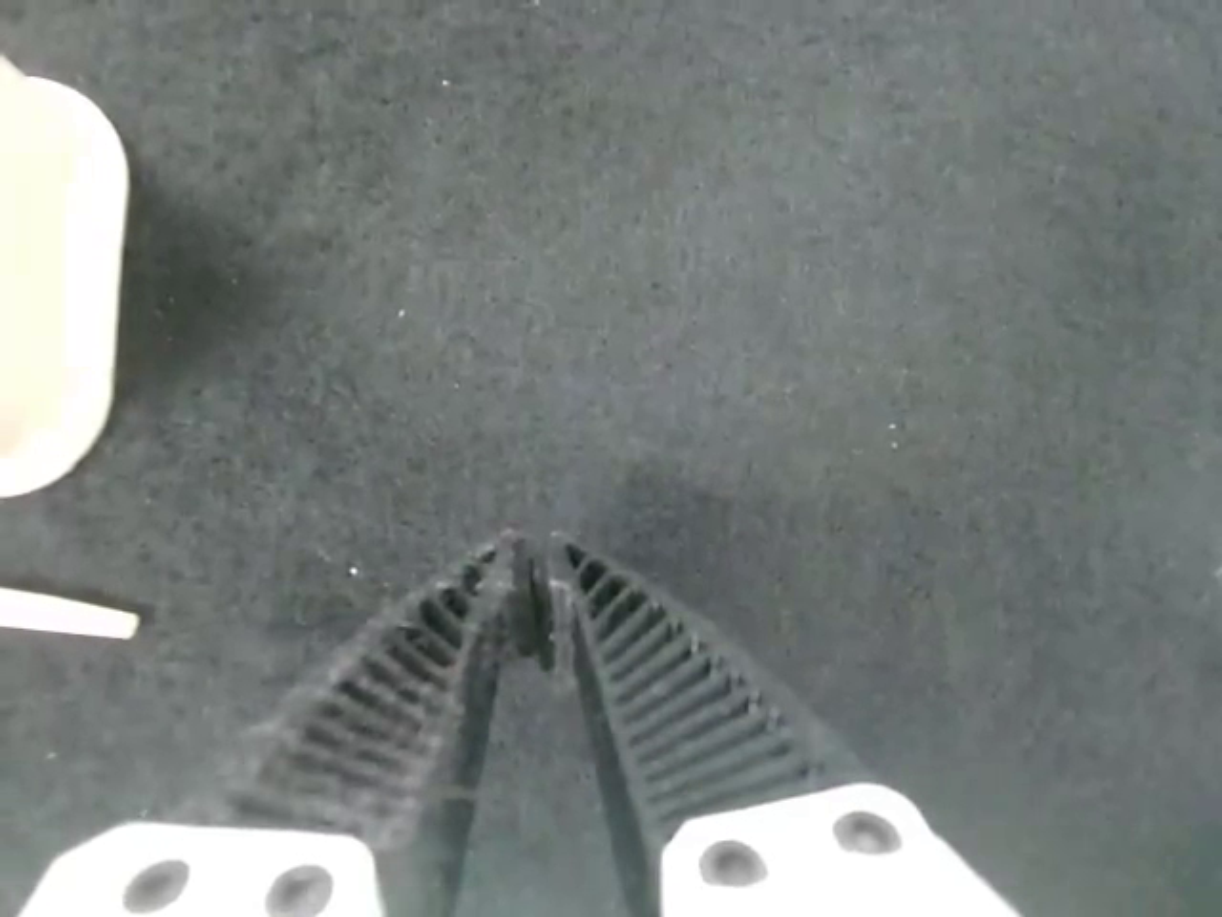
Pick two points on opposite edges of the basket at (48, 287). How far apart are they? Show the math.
Real size ≈ 6.6 cm
Edges: (64, 86), (64, 474)
Apparent size = 474 - 86 = 388 px
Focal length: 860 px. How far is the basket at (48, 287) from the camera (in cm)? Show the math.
Distance from the camera = focal length × real size / apparent size = 860 × 6.6 / 388 = 14.6 cm
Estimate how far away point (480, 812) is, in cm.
13.9
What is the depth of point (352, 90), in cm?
15.1
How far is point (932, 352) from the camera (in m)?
0.15
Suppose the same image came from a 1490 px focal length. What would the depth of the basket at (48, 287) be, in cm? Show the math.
Distance from the camera = focal length × real size / apparent size = 1490 × 6.6 / 388 = 25.3 cm
